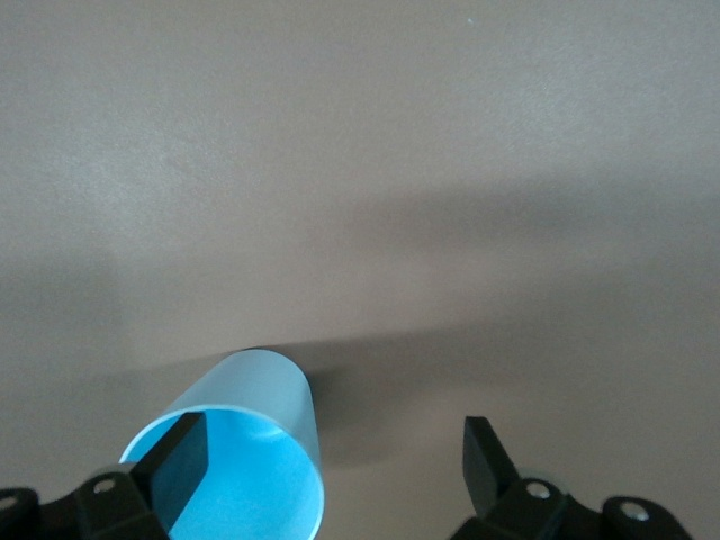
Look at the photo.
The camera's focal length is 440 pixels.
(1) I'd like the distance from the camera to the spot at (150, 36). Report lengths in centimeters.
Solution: 20.4 centimeters
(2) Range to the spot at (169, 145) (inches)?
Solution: 8.4 inches
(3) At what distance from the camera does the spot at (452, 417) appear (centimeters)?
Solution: 25.0 centimeters
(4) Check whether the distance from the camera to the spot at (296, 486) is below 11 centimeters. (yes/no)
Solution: No
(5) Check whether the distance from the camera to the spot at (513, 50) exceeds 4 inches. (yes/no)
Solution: Yes
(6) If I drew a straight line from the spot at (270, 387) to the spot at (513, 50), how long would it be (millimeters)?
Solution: 196 millimeters
